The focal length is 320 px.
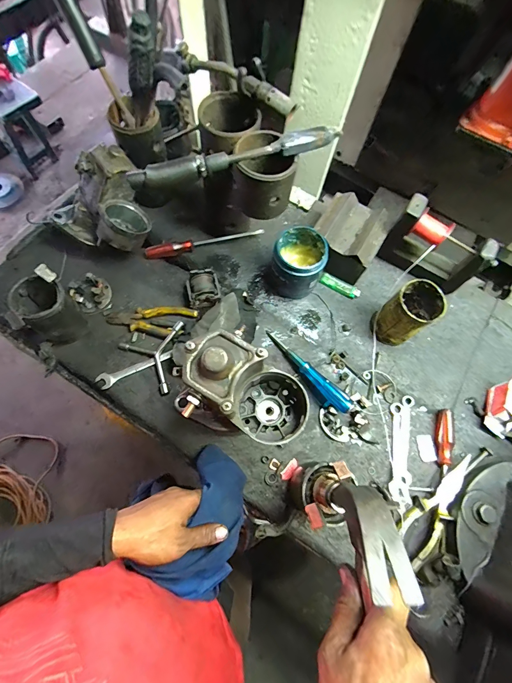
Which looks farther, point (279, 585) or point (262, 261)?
point (279, 585)

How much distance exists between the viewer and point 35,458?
125.5 cm

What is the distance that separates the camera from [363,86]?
814 mm

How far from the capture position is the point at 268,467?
526 mm

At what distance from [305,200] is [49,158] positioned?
7.176 ft

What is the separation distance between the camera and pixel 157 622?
1.106ft

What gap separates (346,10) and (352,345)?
0.55m

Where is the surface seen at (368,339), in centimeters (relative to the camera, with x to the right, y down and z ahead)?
(21.1, -0.4, 60.8)

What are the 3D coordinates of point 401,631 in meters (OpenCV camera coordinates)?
(0.107, 0.214, 0.239)

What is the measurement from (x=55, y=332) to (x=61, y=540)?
326 mm

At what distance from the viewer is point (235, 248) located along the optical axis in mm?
664

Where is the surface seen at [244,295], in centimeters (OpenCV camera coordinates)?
(-2.1, -8.4, 59.3)

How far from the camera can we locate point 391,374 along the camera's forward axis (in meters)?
0.59

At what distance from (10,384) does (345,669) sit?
1.56 m

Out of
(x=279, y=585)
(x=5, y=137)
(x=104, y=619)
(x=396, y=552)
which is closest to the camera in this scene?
(x=396, y=552)

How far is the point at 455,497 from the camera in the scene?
502mm

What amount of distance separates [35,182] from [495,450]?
8.772ft

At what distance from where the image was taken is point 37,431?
1.29 metres

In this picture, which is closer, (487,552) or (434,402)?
(487,552)

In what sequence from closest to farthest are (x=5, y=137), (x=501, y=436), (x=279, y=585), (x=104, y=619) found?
(x=104, y=619), (x=501, y=436), (x=279, y=585), (x=5, y=137)

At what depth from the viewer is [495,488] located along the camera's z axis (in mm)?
498

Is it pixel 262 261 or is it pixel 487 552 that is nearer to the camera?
pixel 487 552

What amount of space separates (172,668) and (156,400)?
33.7 centimetres
